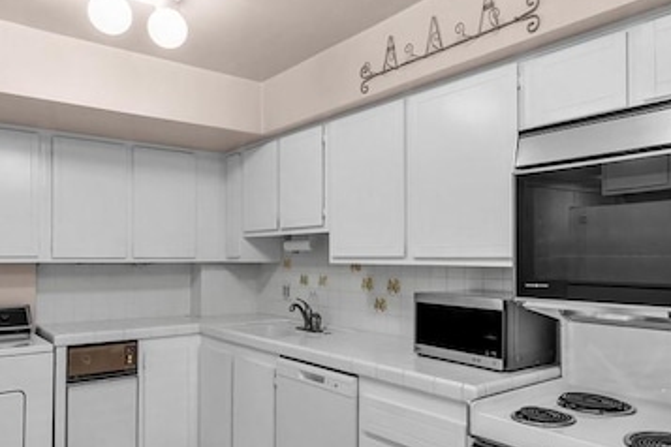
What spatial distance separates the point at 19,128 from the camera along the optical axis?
3284 millimetres

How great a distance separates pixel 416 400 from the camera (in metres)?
2.06

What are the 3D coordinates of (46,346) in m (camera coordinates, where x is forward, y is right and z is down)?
(3.00, -1.51, 0.65)

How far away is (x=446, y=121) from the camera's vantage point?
237 centimetres

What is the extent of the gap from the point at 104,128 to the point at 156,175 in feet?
1.67

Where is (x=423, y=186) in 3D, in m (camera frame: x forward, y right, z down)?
(2.47, 0.38, -0.15)

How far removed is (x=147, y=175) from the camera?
3.73 meters

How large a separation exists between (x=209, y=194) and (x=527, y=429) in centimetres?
285

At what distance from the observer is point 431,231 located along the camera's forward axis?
243 cm

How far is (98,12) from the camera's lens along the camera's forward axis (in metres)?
2.12

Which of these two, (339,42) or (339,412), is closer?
(339,412)

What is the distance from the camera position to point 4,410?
112 inches

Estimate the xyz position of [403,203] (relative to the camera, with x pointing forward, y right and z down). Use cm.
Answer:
(258, 31, -9)

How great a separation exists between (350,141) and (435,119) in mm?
582

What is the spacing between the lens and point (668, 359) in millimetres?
1894

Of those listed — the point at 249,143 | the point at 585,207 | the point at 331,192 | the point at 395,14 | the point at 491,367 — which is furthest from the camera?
the point at 249,143

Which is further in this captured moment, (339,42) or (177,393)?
(177,393)

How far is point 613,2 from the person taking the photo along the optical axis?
178 centimetres

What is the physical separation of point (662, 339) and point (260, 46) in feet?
7.26

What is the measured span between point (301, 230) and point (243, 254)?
2.52ft

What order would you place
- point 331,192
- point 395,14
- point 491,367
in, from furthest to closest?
1. point 331,192
2. point 395,14
3. point 491,367

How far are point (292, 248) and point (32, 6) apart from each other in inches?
69.7

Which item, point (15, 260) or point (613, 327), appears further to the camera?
point (15, 260)
